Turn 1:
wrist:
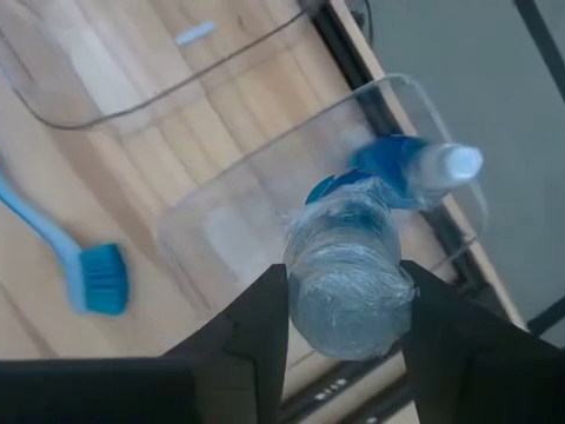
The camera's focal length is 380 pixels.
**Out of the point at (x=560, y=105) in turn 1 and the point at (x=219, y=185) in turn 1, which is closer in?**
The point at (x=219, y=185) in turn 1, it seems.

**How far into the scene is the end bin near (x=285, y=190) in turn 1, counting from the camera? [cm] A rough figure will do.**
39 cm.

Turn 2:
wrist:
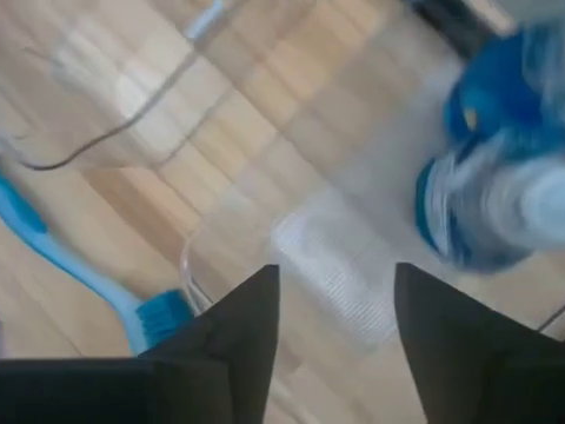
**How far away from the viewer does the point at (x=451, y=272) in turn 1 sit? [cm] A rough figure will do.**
I'd say 41 cm.

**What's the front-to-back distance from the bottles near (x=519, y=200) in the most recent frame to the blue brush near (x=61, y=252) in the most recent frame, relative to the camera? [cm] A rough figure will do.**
Roughly 19 cm farther from the camera.

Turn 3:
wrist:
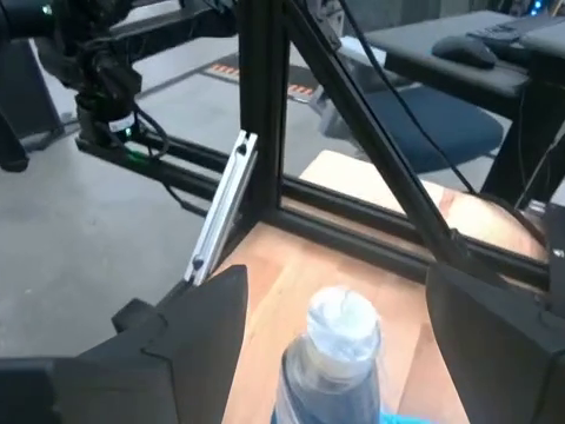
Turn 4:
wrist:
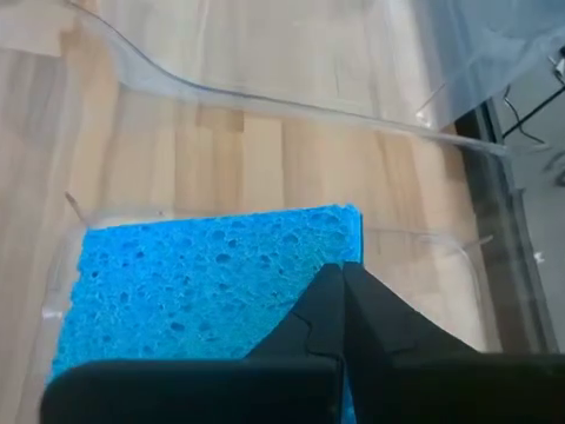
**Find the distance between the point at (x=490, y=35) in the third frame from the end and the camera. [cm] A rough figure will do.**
Maybe 25 cm.

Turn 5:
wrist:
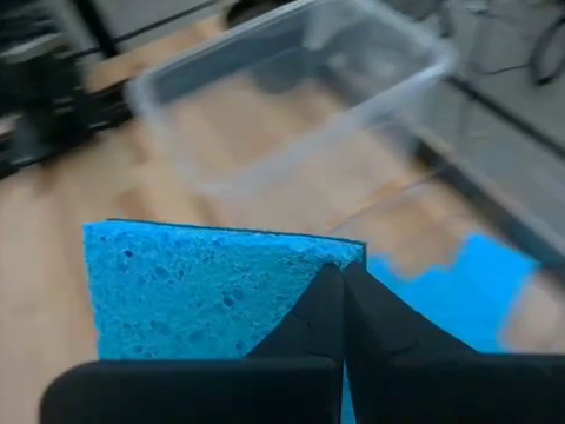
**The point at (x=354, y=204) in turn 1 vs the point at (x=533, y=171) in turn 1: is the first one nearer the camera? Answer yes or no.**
Yes

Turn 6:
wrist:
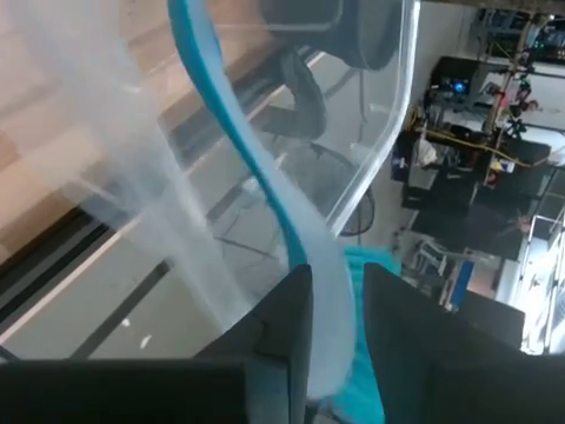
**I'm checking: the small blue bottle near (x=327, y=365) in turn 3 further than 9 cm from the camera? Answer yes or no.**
Yes

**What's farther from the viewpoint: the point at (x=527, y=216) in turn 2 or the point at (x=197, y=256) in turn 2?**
The point at (x=197, y=256) in turn 2 is the more distant one.

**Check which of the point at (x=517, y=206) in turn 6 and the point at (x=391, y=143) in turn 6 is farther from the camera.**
The point at (x=517, y=206) in turn 6 is the more distant one.

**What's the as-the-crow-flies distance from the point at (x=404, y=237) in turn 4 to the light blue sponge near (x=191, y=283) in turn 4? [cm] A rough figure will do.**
~14 cm

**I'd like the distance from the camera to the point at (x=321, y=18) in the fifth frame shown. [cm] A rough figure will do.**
The depth is 43 cm.

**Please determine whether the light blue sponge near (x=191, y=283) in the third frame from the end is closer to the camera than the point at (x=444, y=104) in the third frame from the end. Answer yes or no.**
Yes

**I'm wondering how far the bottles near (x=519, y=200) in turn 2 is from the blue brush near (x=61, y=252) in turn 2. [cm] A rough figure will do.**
I get 33 cm.

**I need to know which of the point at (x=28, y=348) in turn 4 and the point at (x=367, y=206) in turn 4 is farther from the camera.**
Looks like the point at (x=367, y=206) in turn 4.

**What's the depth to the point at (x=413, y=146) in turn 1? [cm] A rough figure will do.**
That's 27 cm.

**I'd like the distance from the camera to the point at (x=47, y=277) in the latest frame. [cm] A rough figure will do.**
That's 22 cm.

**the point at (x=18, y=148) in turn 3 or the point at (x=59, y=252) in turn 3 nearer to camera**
Pretty sure it's the point at (x=18, y=148) in turn 3.

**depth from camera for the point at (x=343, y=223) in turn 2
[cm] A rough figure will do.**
Around 29 cm.

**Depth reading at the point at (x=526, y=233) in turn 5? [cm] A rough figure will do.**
Approximately 35 cm.

